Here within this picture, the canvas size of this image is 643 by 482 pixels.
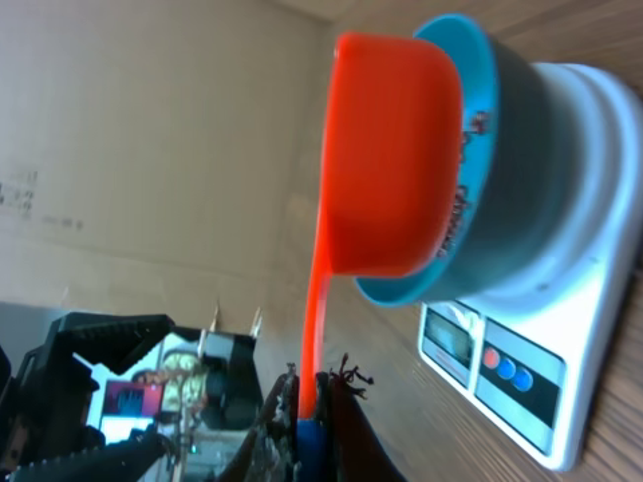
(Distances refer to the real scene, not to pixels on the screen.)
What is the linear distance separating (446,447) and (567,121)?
248 mm

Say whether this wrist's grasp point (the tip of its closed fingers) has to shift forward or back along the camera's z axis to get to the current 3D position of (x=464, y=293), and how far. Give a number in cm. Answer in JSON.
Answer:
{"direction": "forward", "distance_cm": 13.5}

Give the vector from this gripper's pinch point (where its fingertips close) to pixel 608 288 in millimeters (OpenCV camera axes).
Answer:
(139, -11, 113)

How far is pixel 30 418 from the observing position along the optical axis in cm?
27.8

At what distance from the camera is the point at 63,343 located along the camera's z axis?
31.8cm

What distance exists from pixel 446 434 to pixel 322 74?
0.77 meters

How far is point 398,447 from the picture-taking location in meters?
0.39

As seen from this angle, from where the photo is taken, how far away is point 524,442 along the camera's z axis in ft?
0.80

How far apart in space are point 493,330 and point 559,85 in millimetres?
147

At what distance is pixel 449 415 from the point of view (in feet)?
1.09

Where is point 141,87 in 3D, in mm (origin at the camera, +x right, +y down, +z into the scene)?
(-378, -322, 909)

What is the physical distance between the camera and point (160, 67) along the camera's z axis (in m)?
0.90

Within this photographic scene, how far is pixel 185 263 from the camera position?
104.7 centimetres

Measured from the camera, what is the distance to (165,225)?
1.01 m

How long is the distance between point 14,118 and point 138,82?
0.855 feet

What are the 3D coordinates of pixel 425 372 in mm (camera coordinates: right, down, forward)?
(89, 113, 373)

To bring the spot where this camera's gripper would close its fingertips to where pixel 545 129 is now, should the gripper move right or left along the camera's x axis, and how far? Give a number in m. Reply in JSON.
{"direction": "right", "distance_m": 0.101}

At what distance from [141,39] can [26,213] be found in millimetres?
454

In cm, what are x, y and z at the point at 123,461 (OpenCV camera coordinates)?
(-11.4, 12.8, 25.1)

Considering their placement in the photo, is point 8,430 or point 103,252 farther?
point 103,252

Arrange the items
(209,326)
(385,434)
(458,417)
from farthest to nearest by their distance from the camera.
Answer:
(209,326)
(385,434)
(458,417)

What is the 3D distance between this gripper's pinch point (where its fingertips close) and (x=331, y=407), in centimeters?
2.0

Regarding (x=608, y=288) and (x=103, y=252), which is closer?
(x=608, y=288)

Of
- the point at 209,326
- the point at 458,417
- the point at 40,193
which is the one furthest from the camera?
the point at 209,326

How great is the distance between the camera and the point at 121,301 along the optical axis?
1049 millimetres

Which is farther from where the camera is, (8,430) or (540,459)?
(8,430)

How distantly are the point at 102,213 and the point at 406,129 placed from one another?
102.0cm
